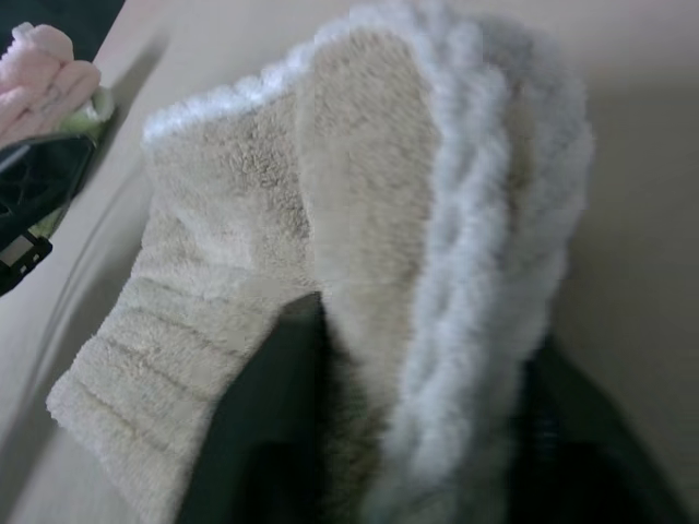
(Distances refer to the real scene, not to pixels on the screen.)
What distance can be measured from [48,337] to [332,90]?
0.27m

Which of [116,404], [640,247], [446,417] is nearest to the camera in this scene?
[446,417]

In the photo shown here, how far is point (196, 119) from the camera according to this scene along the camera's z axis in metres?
0.11

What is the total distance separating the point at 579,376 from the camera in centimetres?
6.4

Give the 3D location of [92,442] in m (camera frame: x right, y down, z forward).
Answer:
(-0.068, 0.049, 0.115)

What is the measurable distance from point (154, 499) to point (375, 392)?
0.207 ft

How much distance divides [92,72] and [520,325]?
39.3cm

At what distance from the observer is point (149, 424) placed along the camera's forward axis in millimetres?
104

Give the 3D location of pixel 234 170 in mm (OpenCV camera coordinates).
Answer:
(-27, -22, 104)

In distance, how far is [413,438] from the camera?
6.0 cm

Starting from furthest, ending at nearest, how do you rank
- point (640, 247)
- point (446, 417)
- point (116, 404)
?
point (116, 404)
point (640, 247)
point (446, 417)

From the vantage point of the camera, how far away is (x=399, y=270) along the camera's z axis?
6.7cm

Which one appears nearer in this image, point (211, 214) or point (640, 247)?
point (640, 247)

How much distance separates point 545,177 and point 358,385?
42 millimetres

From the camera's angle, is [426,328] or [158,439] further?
[158,439]

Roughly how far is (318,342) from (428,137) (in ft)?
0.12

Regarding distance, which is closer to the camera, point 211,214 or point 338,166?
point 338,166

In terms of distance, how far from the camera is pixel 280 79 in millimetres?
88

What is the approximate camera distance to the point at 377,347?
0.07 meters

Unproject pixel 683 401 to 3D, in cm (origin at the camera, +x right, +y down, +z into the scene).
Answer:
(5.6, 2.3, 7.0)

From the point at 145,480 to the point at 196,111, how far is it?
89 mm

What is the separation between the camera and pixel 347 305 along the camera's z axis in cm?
7.2

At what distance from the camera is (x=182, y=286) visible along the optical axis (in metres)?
0.12
